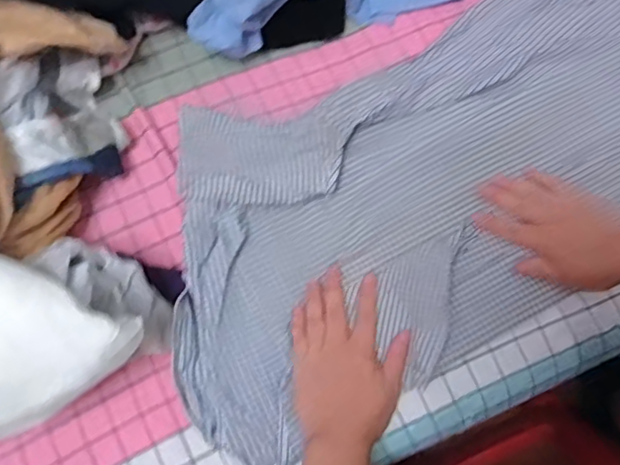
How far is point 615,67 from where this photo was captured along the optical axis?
584 millimetres

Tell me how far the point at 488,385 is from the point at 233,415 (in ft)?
0.861

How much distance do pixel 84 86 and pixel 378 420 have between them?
1.573 feet

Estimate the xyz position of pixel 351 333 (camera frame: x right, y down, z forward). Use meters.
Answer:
(0.046, 0.105, 0.576)

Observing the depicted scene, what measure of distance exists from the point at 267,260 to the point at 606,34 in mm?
476

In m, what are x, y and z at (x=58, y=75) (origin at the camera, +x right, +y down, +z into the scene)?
(-0.267, -0.170, 0.603)

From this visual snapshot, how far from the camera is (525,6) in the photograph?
0.612m

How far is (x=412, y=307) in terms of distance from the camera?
582 mm

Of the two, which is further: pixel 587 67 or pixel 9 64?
pixel 587 67

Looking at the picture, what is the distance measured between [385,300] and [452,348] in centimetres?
8.6

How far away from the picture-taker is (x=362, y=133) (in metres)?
0.598

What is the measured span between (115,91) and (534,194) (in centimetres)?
50.3

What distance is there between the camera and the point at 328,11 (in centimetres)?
72.1

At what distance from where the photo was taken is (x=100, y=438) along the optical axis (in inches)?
23.36

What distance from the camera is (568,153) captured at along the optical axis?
586 mm

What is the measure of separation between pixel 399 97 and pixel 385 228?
0.151 m

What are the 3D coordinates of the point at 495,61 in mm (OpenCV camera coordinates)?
(220, -203, 606)

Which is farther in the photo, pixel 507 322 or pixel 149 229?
pixel 149 229

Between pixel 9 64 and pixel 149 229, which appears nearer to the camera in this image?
pixel 9 64

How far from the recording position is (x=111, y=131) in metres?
0.626

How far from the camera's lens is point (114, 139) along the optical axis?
627 millimetres
